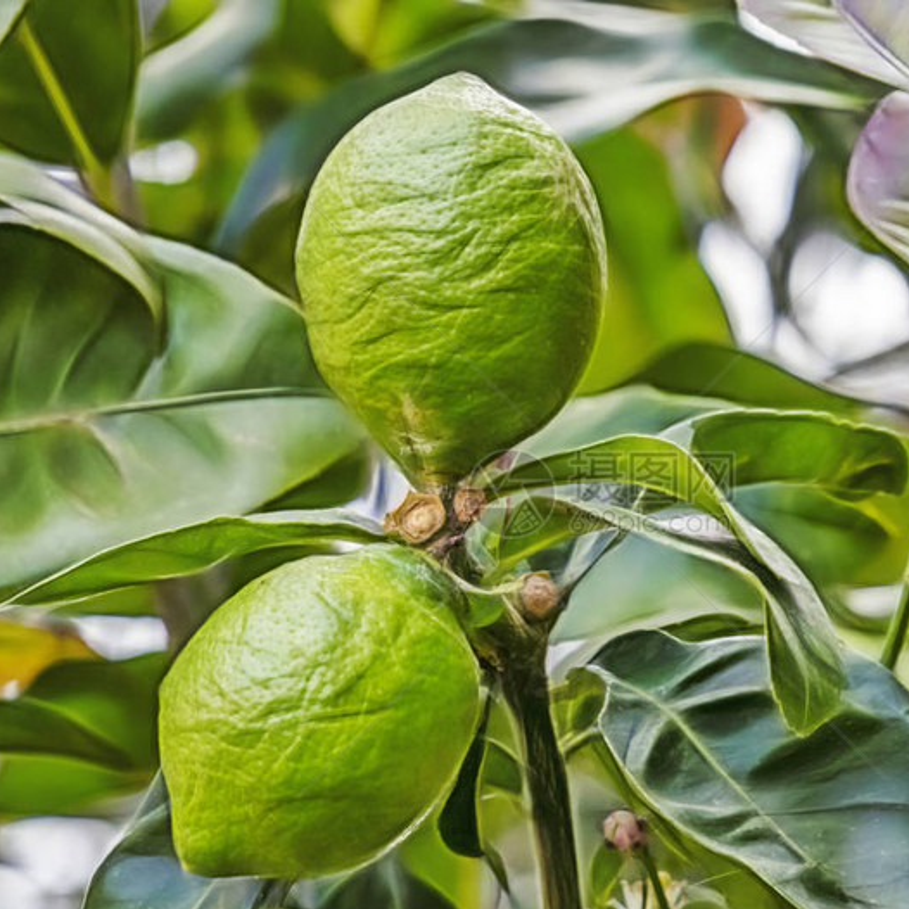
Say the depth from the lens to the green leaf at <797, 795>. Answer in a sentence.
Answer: In camera coordinates, the green leaf at <797, 795> has a depth of 37.4cm.
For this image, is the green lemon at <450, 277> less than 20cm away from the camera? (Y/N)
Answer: N.
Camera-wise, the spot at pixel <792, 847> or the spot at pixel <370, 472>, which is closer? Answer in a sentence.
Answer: Of the two, the spot at pixel <792, 847> and the spot at pixel <370, 472>, the one nearest the camera is the spot at pixel <792, 847>.
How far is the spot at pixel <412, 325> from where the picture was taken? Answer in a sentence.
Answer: In this image, the depth of the spot at pixel <412, 325> is roughly 33.4cm.
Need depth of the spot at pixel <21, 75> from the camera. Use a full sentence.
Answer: The distance from the camera to the spot at pixel <21, 75> comes out to 51.5cm.
